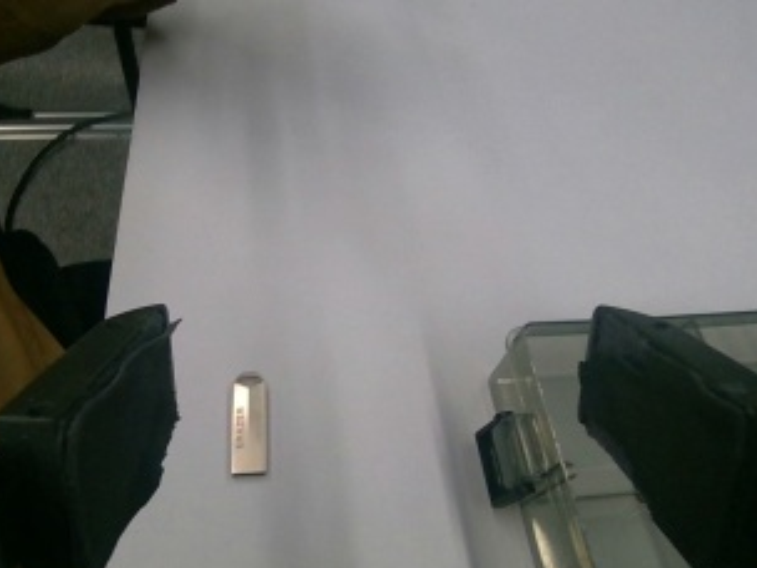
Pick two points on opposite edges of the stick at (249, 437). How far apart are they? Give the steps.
Real span ≈ 3.8 cm
Edges: (249, 372), (249, 474)
Apparent span = 474 - 372 = 102 px
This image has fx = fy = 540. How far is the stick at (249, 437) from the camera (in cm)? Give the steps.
Distance from the camera = focal length × real span / apparent span = 540 × 3.8 / 102 = 20.1 cm
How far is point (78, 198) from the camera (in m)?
1.036
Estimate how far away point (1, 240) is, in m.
0.327
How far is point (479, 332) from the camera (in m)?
0.225
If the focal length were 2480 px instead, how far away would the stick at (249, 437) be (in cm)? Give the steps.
Distance from the camera = focal length × real span / apparent span = 2480 × 3.8 / 102 = 92.4 cm
